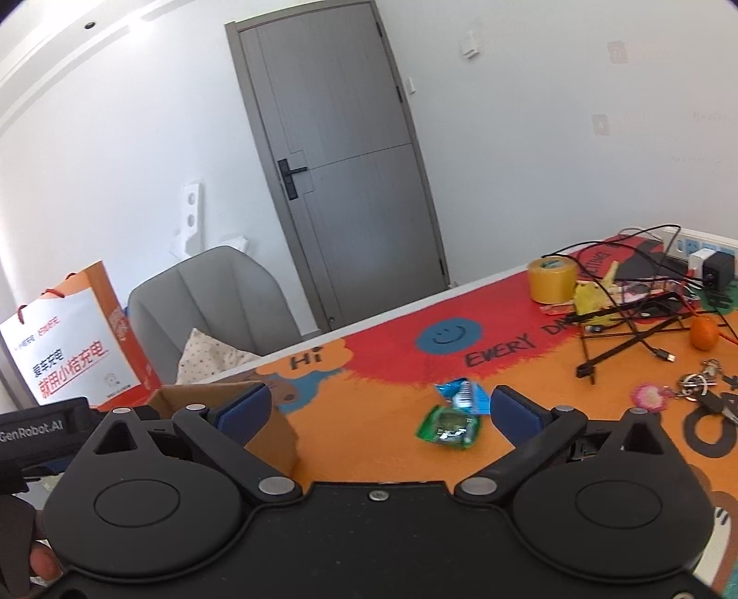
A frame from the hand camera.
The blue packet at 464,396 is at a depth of 0.318 metres.
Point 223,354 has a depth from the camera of 0.879 metres.
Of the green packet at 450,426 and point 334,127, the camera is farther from point 334,127.
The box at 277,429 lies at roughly 0.292 metres from the camera.
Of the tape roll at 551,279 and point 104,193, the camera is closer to the tape roll at 551,279.
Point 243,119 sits 1.568 metres from the camera.
